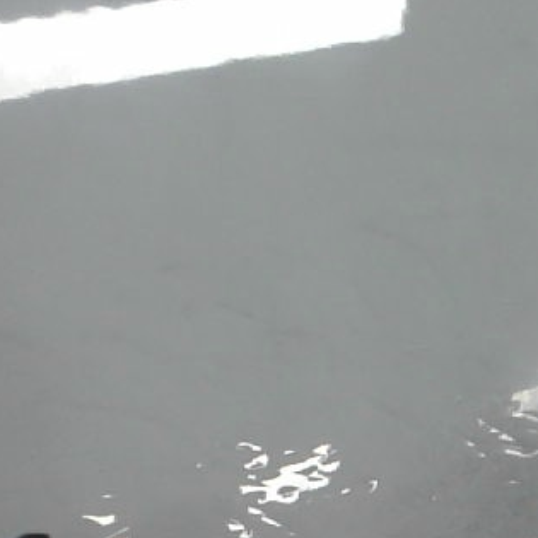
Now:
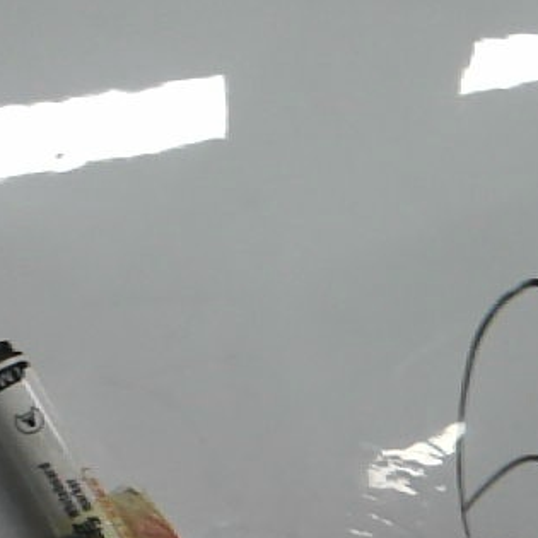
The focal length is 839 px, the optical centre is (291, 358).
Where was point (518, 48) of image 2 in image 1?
out of view
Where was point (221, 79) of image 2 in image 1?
out of view
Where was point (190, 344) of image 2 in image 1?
[456, 191]
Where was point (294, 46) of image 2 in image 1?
out of view
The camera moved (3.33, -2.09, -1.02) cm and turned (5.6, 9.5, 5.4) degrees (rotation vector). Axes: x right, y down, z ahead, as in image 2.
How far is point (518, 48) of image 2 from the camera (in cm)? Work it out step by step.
In image 1: out of view, so can't triangulate
Depth ≈ 33.5 cm
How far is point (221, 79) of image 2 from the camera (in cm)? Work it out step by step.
In image 1: out of view, so can't triangulate
Depth ≈ 27.4 cm
